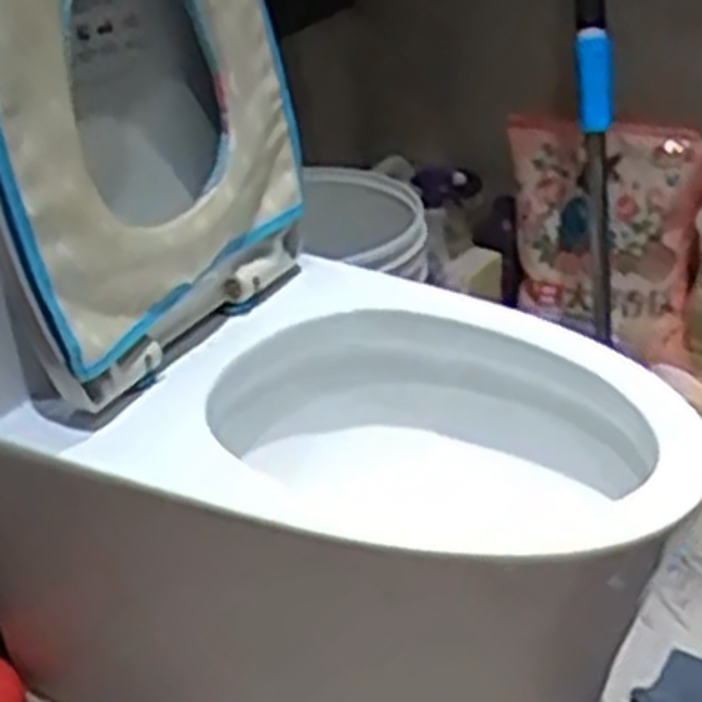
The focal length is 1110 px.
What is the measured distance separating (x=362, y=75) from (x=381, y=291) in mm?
585

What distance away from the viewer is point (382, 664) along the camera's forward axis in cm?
98.3

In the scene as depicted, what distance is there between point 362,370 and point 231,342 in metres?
0.130

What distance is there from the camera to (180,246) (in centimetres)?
96.5

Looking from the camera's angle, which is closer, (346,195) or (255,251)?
(255,251)

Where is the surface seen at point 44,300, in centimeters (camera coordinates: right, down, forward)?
(-23.5, -3.8, 83.4)

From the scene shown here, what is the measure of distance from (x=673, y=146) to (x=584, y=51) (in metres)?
0.274

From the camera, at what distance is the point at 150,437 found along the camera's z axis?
3.043 ft

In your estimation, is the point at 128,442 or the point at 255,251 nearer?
the point at 128,442

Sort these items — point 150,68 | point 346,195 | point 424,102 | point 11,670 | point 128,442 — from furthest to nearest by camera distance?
point 424,102 > point 346,195 > point 11,670 > point 150,68 > point 128,442

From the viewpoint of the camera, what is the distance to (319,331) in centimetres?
109.6

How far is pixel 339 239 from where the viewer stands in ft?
4.304

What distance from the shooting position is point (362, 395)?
1.067 metres

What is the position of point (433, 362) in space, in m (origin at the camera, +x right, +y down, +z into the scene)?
(0.077, 0.011, 1.065)

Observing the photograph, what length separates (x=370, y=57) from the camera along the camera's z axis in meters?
1.627

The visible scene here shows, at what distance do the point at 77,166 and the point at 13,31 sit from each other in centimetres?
12.2

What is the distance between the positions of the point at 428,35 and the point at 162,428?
0.941 m

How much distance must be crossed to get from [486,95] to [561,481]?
954 millimetres

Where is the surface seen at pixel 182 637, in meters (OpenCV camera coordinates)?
(-0.149, 0.253, 0.975)

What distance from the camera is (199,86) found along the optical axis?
1.052 m

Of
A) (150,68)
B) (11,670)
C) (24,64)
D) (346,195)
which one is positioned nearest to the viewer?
(24,64)

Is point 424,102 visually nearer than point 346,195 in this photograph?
No

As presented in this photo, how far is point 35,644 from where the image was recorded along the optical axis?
1.035 meters
